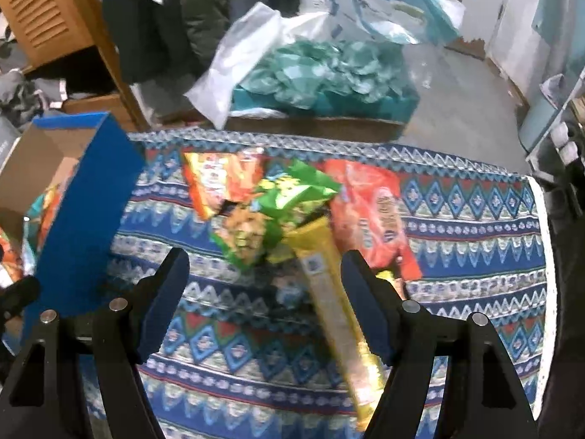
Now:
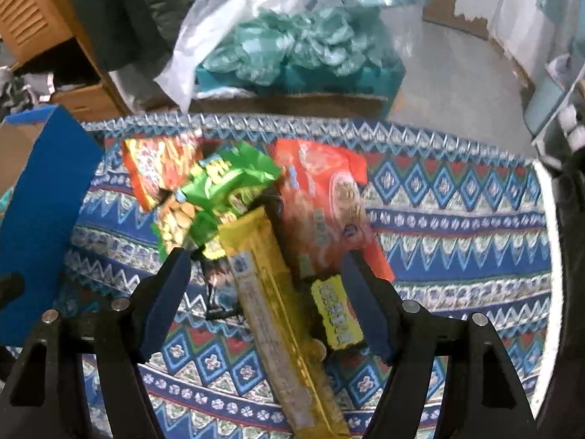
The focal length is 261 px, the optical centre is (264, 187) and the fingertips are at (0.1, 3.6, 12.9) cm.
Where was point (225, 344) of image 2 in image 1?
[284, 340]
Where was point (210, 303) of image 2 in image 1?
[273, 303]
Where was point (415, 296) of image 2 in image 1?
[438, 289]
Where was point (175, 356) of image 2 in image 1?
[236, 356]
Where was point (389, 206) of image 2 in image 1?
[415, 216]
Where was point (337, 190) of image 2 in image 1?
[378, 203]
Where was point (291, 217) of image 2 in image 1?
[342, 225]
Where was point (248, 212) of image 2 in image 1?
[309, 221]
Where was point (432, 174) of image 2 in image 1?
[447, 189]
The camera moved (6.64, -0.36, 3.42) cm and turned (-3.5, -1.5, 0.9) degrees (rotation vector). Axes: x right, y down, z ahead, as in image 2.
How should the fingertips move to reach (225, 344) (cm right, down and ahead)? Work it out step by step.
Match in image 1: (284, 340)
Lens distortion: too large to triangulate
Depth by eye ≈ 20.9 cm
Right of the camera ≈ -3.6 cm
Down from the camera ≈ 14.7 cm
Offset = (right, down, depth) - fingertips = (-3.6, 14.7, 20.9) - (0.1, 3.6, 12.9) = (-3.7, 11.1, 8.0) cm
Between the fingers? no
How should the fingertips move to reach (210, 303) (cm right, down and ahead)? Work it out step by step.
Match in image 1: (273, 303)
Lens distortion: too large to triangulate
Depth by eye ≈ 21.3 cm
Right of the camera ≈ -4.8 cm
Down from the camera ≈ 10.4 cm
Offset = (right, down, depth) - fingertips = (-4.8, 10.4, 21.3) - (0.1, 3.6, 12.9) = (-4.9, 6.8, 8.4) cm
Between the fingers? no
